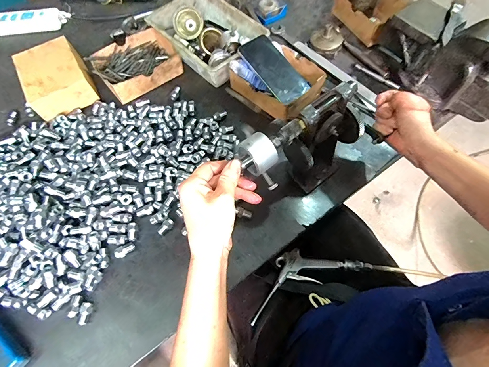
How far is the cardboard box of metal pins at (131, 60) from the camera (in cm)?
62.9
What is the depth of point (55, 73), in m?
0.567
